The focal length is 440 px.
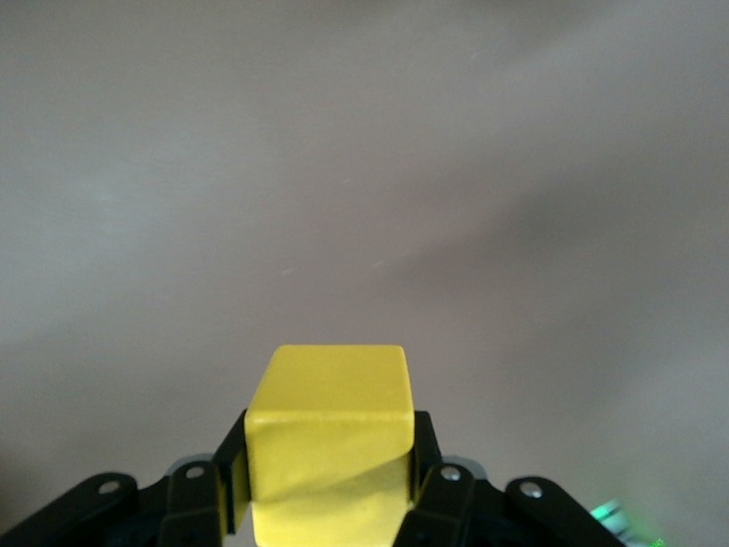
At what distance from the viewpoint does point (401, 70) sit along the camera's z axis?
0.427 m

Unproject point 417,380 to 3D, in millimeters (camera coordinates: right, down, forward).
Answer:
(57, 120, 504)

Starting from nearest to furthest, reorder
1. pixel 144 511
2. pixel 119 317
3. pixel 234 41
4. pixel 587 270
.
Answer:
pixel 144 511, pixel 234 41, pixel 119 317, pixel 587 270

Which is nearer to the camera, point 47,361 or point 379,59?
point 379,59

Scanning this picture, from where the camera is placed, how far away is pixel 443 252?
1.550 feet

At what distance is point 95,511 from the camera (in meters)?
0.099

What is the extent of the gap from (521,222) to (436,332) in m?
0.150

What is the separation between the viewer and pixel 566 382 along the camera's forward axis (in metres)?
0.524

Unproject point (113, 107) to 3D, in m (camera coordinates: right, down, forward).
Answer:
(-0.239, -0.158, 0.410)

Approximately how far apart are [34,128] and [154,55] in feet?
0.432

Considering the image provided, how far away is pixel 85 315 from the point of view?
451 mm

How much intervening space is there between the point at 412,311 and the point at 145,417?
31.8 centimetres

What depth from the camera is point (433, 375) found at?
0.505 meters

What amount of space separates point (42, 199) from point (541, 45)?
51.2 centimetres

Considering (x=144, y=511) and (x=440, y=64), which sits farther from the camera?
(x=440, y=64)

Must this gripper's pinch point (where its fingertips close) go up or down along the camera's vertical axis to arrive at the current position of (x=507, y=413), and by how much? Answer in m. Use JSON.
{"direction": "down", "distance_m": 0.105}

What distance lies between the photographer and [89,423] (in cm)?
47.8

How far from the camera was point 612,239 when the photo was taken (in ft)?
1.600

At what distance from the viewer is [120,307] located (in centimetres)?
45.3

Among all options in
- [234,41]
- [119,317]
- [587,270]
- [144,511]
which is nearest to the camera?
[144,511]

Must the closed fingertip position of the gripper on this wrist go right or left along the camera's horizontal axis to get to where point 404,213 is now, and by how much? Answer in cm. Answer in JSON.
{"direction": "right", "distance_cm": 5.0}

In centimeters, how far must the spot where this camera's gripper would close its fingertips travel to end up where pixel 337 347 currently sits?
3.3

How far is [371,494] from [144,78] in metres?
0.427

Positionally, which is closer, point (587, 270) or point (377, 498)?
point (377, 498)

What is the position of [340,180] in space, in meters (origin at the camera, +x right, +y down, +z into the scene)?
(-0.028, -0.096, 0.446)

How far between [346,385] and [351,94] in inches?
13.98

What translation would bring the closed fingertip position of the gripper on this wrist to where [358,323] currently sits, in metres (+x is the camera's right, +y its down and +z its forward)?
(0.001, -0.008, 0.318)
